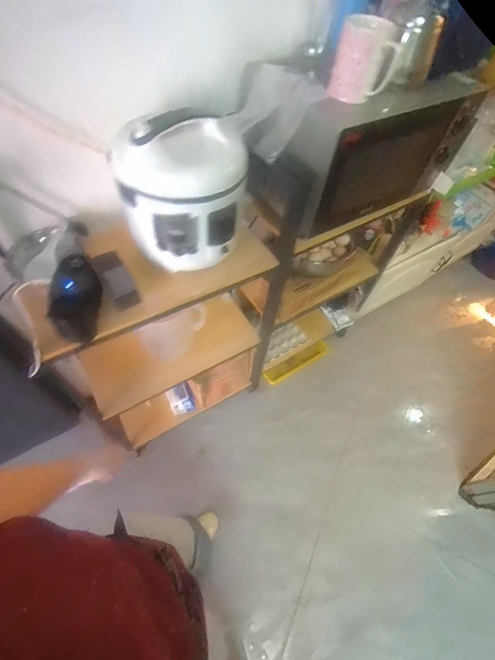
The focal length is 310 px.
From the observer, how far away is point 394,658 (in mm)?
1035

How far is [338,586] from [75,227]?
4.660 ft

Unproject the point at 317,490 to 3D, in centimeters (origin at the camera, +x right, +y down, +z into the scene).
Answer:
(29.3, 67.2, 131.5)

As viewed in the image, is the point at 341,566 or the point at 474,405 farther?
the point at 474,405

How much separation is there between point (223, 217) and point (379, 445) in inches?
49.19

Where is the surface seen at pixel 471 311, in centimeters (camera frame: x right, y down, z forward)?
(134.2, -11.3, 188.4)

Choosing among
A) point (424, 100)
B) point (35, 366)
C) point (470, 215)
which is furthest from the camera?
point (470, 215)

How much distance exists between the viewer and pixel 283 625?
105.3 cm

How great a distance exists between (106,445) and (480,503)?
151.3 centimetres

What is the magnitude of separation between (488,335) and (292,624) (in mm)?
1707

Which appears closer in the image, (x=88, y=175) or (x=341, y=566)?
(x=88, y=175)

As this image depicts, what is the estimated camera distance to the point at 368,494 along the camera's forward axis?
4.194ft

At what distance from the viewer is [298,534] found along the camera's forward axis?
1211 mm

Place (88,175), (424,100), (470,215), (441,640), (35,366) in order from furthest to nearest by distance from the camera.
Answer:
(470,215)
(441,640)
(88,175)
(424,100)
(35,366)

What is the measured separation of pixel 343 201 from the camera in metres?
0.740

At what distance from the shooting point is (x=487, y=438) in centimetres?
142.8

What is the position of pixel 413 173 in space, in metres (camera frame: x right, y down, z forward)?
(0.428, -0.404, 0.814)

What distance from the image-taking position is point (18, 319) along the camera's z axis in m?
0.620

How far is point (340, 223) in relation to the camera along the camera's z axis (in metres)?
0.804

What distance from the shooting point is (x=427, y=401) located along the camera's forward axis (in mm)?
1512

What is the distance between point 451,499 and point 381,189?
52.19 inches

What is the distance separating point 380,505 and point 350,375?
1.873ft

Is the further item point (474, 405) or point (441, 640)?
point (474, 405)
